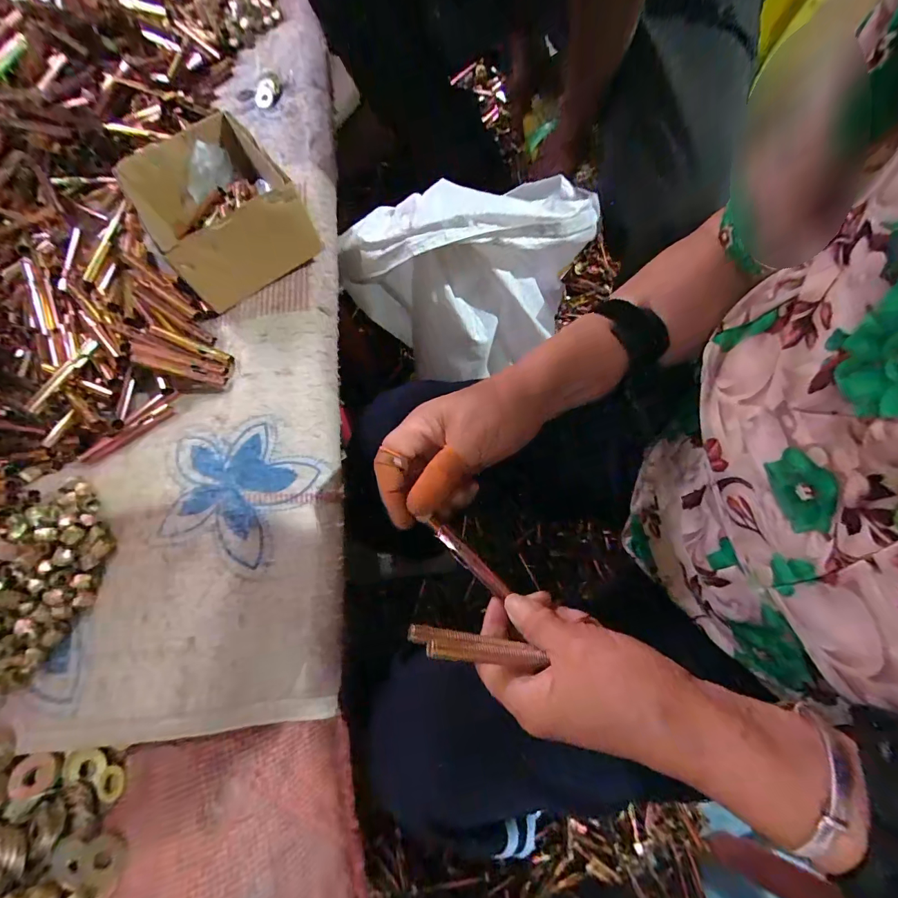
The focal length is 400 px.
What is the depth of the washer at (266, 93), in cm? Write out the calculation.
Edge pixels: (265, 77), (265, 109)
Real size: about 4.6 cm
Apparent size = 109 - 77 = 32 px
Distance = focal length * real size / apparent size = 400 * 4.6 / 32 = 57.5 cm
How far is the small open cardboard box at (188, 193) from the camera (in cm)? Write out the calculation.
Edge pixels: (177, 133), (266, 286)
Real size: about 18.5 cm
Apparent size = sqrt((266 - 177)^2 + (286 - 133)^2) = 177 px
Distance = focal length * real size / apparent size = 400 * 18.5 / 177 = 41.8 cm
